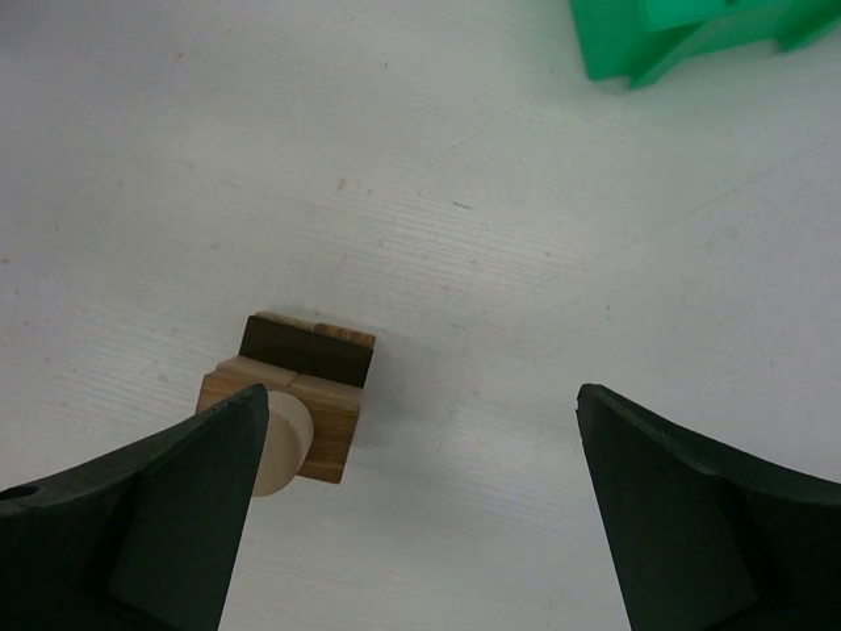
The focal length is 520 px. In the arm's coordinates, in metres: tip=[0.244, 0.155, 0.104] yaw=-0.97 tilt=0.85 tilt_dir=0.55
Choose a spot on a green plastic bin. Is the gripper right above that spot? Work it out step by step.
Green plastic bin: pixel (632, 38)
Spot straight below the gripper: (414, 352)
Offset right in the image ≈ 0.096 m
Offset up in the image ≈ 0.142 m
Image right, in the arm's axes = (cos(yaw), sin(yaw)) = (cos(-0.97), sin(-0.97)) = (0.565, -0.825)
Image up, in the arm's axes = (-sin(yaw), cos(yaw)) = (0.825, 0.565)
Move = offset right * image right + offset up * image up = 0.096 * (0.565, -0.825) + 0.142 * (0.825, 0.565) = (0.171, 0.001) m
Target = tip + move = (0.244, 0.155) + (0.171, 0.001) = (0.415, 0.156) m
Distance to move = sqrt(0.171^2 + 0.001^2) = 0.171 m
Lined up (within 0.02 m)? 0.171 >= 0.02, so no
